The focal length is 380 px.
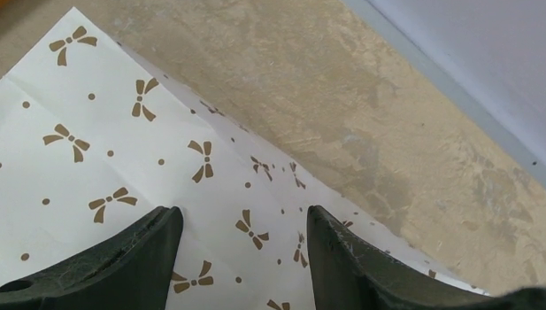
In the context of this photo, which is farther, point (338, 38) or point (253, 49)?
point (338, 38)

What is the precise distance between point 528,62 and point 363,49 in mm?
112

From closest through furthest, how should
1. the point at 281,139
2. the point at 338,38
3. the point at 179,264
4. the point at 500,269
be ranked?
the point at 179,264
the point at 281,139
the point at 338,38
the point at 500,269

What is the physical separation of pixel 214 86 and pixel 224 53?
0.91 inches

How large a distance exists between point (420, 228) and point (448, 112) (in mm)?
91

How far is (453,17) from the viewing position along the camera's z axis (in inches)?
10.71

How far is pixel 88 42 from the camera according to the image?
0.15 meters

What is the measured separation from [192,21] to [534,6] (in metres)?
0.21

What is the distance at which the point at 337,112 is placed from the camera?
26.5 centimetres

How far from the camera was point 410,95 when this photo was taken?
285 mm

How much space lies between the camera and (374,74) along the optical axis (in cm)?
27.8

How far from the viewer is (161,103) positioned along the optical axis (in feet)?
0.50

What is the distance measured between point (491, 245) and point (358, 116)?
144mm

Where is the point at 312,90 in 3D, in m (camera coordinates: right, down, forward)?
(0.027, -0.044, 0.261)

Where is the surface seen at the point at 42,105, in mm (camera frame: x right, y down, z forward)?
(-94, -20, 151)

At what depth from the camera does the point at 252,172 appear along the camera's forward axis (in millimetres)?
161

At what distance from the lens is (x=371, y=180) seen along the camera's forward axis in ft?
0.88

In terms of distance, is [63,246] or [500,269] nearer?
[63,246]

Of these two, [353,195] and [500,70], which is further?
[500,70]

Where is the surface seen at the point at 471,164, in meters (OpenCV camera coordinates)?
(0.151, 0.007, 0.295)

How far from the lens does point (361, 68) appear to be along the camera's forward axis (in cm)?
27.5

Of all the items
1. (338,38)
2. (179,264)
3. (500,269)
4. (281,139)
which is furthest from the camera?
(500,269)

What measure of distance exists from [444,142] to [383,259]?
8.89 inches
